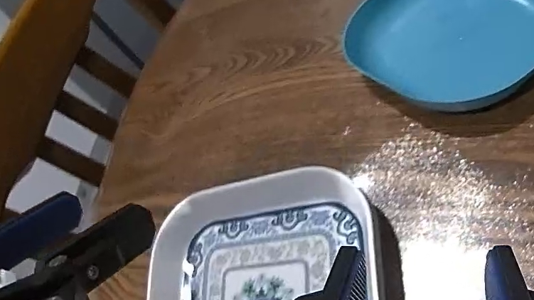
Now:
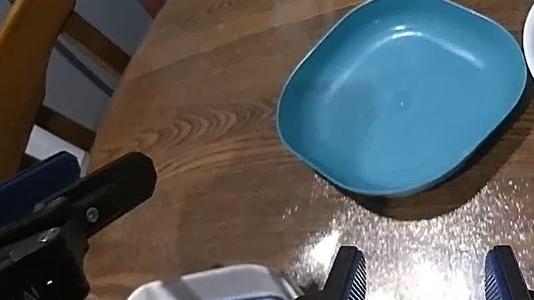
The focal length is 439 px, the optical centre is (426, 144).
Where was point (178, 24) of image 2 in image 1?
out of view
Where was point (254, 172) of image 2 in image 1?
[313, 96]
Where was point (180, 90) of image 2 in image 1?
[235, 29]
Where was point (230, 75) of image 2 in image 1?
[288, 15]
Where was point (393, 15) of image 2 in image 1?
out of view
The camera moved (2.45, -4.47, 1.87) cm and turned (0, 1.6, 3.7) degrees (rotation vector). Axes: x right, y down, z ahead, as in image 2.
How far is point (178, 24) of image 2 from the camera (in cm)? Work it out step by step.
In image 1: out of view, so can't triangulate
Depth by eye: about 39.2 cm
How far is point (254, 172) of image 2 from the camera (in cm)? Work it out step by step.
In image 1: (313, 96)
Lens distortion: too large to triangulate
Depth by eye: about 26.7 cm
